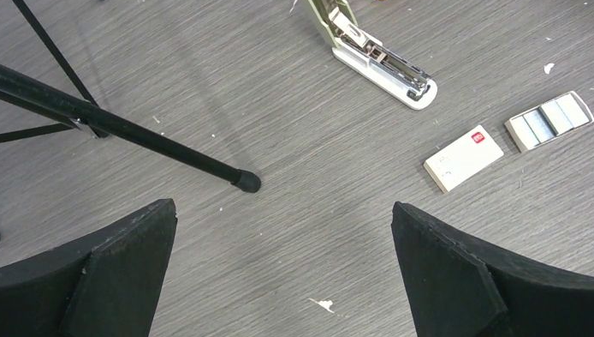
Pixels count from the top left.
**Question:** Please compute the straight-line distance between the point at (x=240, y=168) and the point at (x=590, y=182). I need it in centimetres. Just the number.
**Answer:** 29.5

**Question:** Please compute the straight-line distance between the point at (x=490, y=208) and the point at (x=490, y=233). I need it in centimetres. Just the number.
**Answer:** 2.0

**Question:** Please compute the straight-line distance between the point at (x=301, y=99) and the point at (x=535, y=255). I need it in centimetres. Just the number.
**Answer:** 23.6

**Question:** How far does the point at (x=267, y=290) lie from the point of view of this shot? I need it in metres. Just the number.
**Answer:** 0.329

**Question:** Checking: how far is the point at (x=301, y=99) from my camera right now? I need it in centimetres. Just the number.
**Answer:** 35.5

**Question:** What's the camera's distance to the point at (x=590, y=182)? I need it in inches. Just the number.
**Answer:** 11.8

